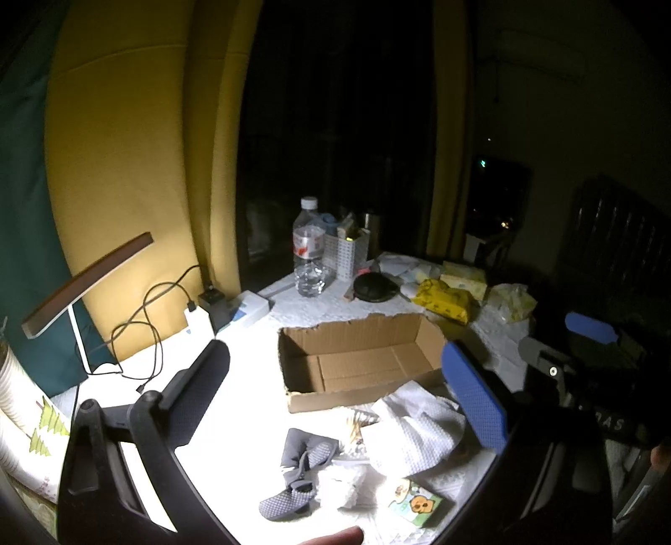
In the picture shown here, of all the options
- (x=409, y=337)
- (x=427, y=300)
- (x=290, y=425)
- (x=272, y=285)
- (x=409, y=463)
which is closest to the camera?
(x=409, y=463)

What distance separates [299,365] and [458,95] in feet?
3.24

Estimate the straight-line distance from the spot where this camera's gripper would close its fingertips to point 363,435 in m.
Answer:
0.21

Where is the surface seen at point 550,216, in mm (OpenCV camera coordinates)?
(1769, -440, 1514)

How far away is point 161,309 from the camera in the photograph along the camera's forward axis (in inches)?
14.39

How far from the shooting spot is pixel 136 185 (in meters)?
0.25

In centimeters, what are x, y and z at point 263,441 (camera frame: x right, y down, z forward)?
(-9.3, 22.9, 28.0)

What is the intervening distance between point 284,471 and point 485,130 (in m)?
2.28

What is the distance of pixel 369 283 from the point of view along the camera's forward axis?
1.880 ft

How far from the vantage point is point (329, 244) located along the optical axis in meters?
0.64

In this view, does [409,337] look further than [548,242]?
No

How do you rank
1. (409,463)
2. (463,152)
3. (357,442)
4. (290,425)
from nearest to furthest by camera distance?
(409,463)
(357,442)
(290,425)
(463,152)

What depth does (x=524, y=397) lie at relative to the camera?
0.07 meters

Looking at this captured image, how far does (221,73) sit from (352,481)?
55.5 cm

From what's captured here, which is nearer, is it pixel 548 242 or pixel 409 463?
pixel 409 463

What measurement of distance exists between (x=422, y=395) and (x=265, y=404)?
0.23 m

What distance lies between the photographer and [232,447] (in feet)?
0.86

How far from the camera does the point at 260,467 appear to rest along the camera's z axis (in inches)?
9.63

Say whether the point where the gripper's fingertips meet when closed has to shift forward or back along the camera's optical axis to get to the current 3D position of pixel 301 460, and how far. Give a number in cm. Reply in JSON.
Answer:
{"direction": "forward", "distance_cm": 11.5}

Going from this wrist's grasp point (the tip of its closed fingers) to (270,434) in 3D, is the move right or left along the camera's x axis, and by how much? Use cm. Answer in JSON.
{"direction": "left", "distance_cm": 8.6}

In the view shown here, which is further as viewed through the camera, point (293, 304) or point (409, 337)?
point (293, 304)

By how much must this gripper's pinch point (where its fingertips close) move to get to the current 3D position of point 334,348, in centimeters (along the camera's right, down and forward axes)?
(0.2, 10.0, 30.1)

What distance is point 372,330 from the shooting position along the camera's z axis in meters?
0.43

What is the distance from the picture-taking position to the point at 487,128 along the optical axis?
1549 mm

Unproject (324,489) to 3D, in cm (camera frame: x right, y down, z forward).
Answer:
(-1.0, 24.1, 20.7)

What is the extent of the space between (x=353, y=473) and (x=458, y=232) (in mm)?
1059

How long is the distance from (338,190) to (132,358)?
2.339 ft
